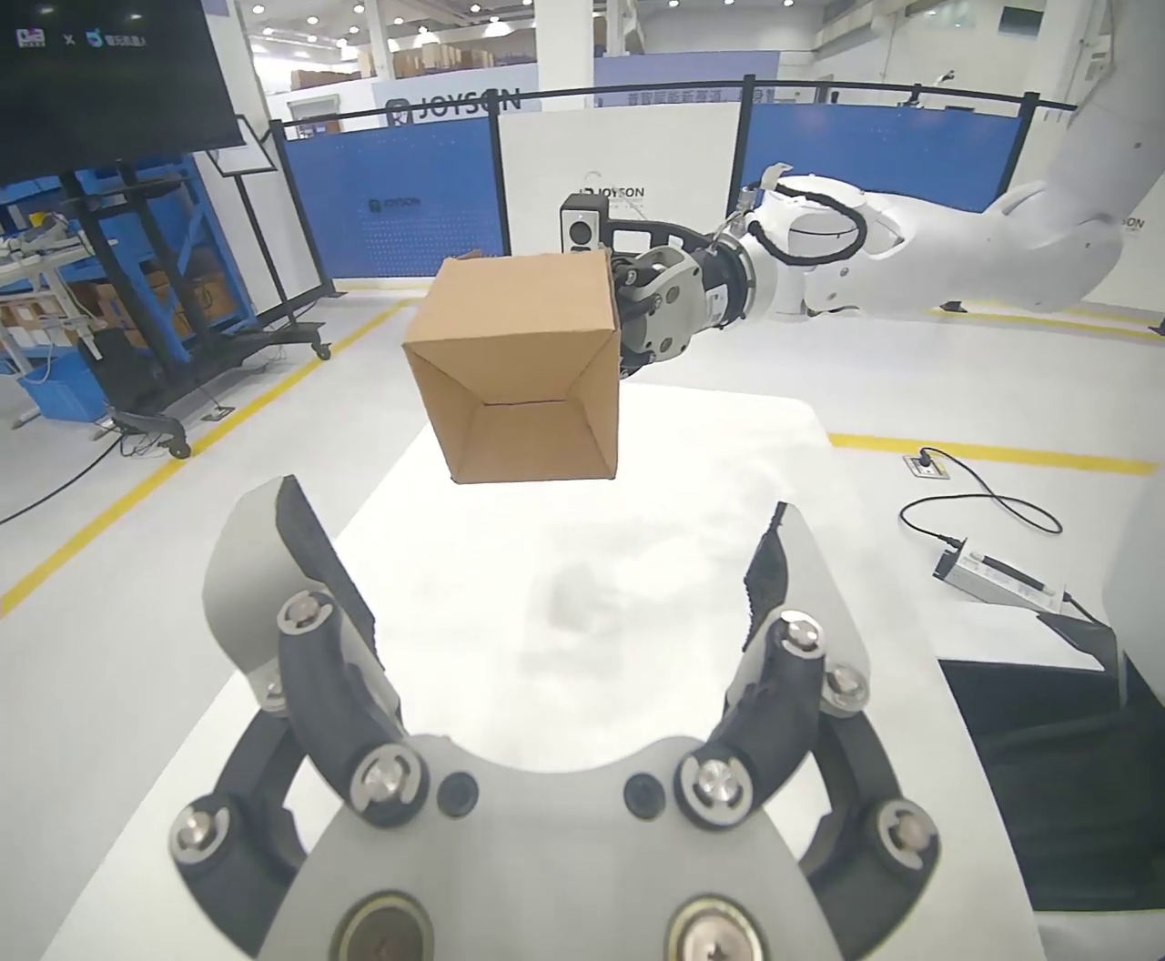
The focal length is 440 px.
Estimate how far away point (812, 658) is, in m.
0.074
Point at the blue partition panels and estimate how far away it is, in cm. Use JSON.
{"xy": [410, 196], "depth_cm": 281.7}
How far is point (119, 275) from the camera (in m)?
1.684
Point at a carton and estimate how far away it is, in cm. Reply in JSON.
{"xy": [514, 365], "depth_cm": 17.4}
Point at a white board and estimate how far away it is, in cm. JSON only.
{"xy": [630, 154], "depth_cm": 245.4}
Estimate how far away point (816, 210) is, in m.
0.265
